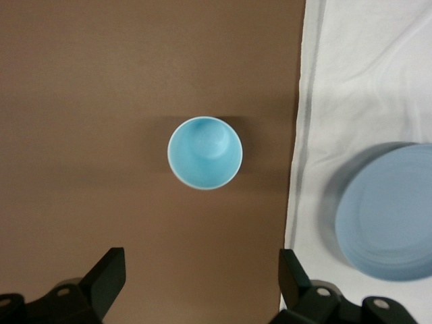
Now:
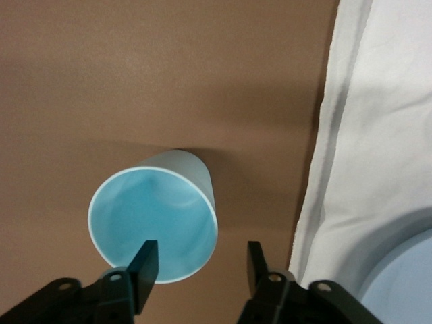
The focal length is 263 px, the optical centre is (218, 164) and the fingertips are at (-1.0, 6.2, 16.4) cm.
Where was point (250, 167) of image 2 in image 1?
[257, 126]
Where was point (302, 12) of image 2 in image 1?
[282, 24]
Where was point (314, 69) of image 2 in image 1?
[293, 59]
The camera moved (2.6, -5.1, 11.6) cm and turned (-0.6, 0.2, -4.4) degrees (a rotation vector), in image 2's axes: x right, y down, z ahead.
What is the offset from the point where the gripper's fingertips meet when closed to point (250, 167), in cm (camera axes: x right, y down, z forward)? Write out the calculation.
Match in image 1: (257, 126)
Lens distortion: small
Without the rotation = (257, 126) rotated by (0.6, -0.2, 4.4) degrees = (259, 126)
Parallax in y = 126 - 167 = -41 px
Pixels from centre = 126 - 164 = -38 px
Depth = (focal length × move down - pixels from centre × move ahead) / parallax = (263 × (-5.1) - (-38) × 11.6) / (-41) = (-1341.3 - (-440.8)) / (-41) = -900.5 / (-41) = 22.0 cm
Right of the camera = (x - centre x) × depth / focal length = (250 - 218) × 22.0 / 263 = 2.7 cm
Down from the camera = (y - centre y) × depth / focal length = (167 - 164) × 22.0 / 263 = 0.3 cm
From the fingertips = (right, down, depth) - fingertips = (2.7, 0.3, 22.0) - (-1.0, 6.2, 16.4) = (3.7, -5.9, 5.6) cm
Would closing now pinch that exact spot? no
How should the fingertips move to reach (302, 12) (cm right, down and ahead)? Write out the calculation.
Match in image 1: (282, 24)
Lens distortion: small
Without the rotation = (282, 24) rotated by (0.6, -0.2, 4.4) degrees = (292, 26)
Parallax in y = 26 - 12 = 14 px
Pixels from centre = 26 - 164 = -138 px
Depth = (focal length × move down - pixels from centre × move ahead) / parallax = (263 × (-5.1) - (-138) × 11.6) / 14 = (-1341.3 - (-1600.8)) / 14 = 259.5 / 14 = 18.5 cm
Right of the camera ≈ 6.1 cm
Down from the camera ≈ -10.8 cm
From the fingertips = (right, down, depth) - fingertips = (6.1, -10.8, 18.5) - (-1.0, 6.2, 16.4) = (7.1, -17.0, 2.1) cm
Would closing now pinch that exact spot? no
